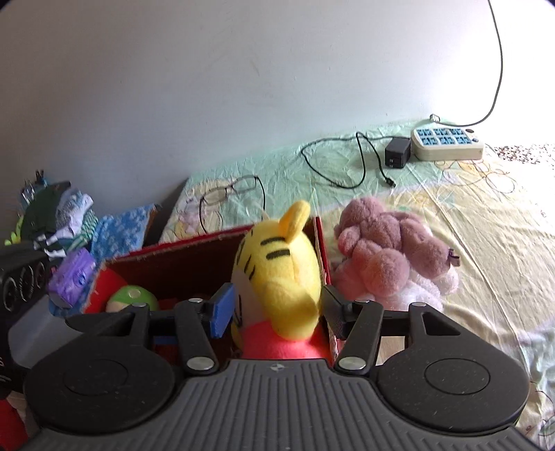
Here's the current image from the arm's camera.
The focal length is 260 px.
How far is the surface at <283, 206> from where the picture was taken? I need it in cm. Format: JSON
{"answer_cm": 48.0}

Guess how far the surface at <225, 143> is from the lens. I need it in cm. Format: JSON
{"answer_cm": 64.0}

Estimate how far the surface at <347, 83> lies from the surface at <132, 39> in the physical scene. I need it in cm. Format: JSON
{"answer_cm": 53.4}

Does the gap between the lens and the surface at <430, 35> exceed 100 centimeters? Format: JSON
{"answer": false}

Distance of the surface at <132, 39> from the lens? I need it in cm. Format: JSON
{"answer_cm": 42.0}

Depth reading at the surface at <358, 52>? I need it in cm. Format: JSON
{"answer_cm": 47.4}

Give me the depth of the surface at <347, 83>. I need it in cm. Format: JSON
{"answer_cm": 53.1}

